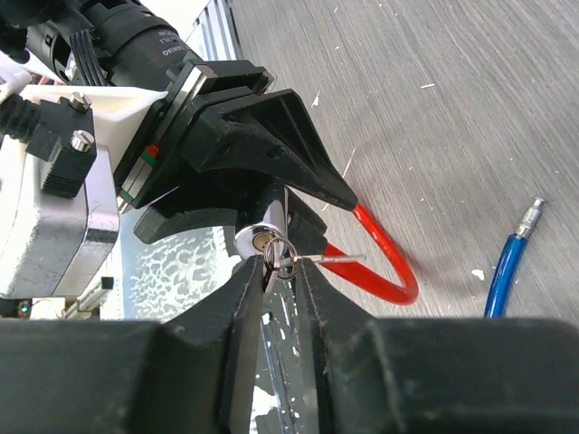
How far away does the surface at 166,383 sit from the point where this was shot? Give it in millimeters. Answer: Approximately 44mm
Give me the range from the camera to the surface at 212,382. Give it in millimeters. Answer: Approximately 56mm
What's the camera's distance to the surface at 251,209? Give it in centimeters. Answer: Approximately 17.7cm
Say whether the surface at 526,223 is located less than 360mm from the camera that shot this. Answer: Yes
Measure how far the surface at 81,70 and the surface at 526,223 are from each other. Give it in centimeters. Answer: Approximately 30.3cm
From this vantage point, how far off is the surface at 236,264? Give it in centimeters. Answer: Approximately 50.5cm
